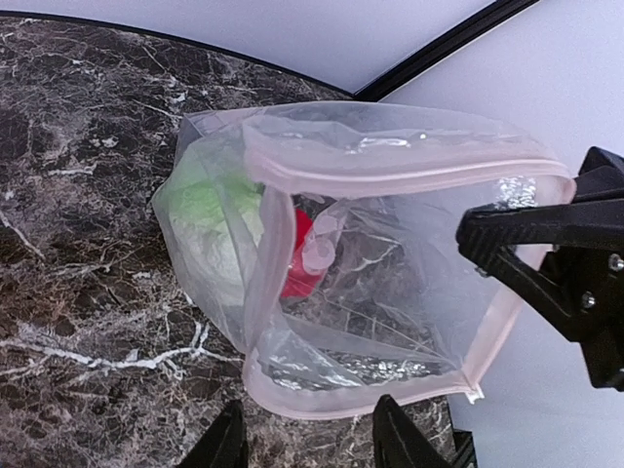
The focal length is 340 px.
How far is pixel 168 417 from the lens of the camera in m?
0.23

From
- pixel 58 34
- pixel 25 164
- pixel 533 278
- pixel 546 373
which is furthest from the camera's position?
pixel 546 373

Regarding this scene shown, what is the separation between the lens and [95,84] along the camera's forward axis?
275 millimetres

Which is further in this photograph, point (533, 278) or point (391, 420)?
point (533, 278)

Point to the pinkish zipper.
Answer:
[390,161]

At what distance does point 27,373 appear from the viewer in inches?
6.69

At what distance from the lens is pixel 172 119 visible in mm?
328

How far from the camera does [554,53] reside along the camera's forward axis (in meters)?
0.40

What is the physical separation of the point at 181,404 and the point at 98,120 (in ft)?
0.89

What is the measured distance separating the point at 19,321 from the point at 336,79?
612 millimetres

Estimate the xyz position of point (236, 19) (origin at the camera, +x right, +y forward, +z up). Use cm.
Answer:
(-9.4, 39.6, 30.1)

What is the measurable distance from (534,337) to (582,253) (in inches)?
18.66

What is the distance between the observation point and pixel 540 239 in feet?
0.32

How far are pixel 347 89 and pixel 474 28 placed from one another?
0.28m

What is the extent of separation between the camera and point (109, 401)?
0.20 m

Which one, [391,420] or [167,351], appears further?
[167,351]

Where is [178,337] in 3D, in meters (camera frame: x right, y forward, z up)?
(-0.106, 0.263, -0.087)

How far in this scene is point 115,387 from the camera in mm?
212
